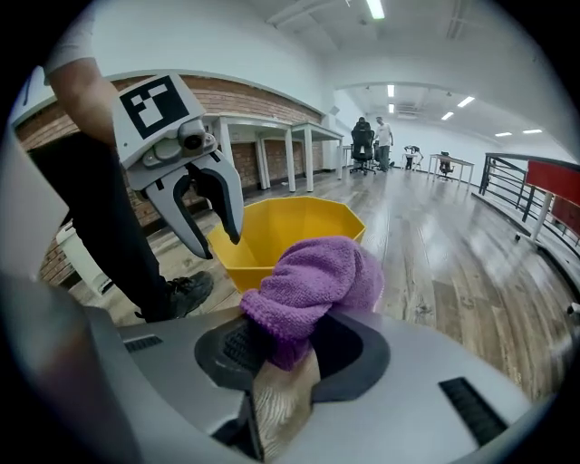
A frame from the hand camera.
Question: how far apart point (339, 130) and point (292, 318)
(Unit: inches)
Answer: 166.8 inches

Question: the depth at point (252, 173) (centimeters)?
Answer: 166.1 centimeters

